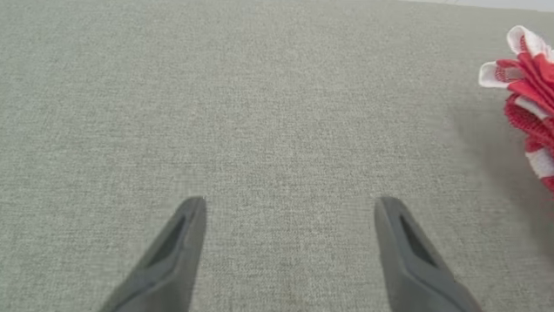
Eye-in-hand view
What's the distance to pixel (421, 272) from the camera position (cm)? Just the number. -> 8
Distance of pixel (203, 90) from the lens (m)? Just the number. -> 0.26
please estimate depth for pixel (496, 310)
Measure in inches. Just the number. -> 7
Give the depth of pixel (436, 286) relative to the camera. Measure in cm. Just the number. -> 8
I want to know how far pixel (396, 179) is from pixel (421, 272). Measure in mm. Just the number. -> 144
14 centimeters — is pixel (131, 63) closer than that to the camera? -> no
